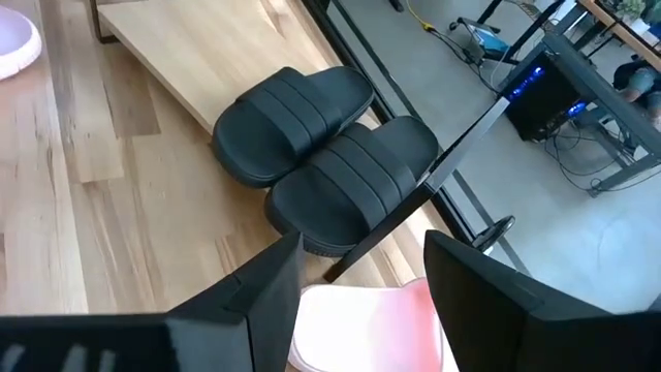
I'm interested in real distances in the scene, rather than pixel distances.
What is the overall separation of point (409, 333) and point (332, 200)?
148mm

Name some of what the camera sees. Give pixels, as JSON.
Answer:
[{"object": "black frame wire", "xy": [414, 196]}]

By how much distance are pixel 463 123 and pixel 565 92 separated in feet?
2.544

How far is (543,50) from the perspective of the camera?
8.493ft

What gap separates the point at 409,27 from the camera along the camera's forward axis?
9.946 feet

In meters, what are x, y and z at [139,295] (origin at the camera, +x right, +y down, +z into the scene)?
(-0.164, 0.089, 0.277)

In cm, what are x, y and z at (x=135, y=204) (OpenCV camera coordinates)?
(-19.1, 1.5, 31.6)

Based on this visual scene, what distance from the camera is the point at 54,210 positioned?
28.5cm

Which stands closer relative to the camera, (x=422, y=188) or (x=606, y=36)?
(x=422, y=188)

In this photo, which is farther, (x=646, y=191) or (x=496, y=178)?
(x=646, y=191)

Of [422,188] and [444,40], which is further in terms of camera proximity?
[444,40]

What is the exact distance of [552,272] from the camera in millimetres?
1922

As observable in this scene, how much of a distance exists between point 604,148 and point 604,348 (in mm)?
3362

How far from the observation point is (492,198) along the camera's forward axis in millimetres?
2077

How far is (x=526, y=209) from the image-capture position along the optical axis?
2.168 metres

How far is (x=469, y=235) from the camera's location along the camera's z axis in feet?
1.502

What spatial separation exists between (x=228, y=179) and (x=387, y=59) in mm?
2410

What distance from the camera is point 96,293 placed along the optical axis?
0.264 metres
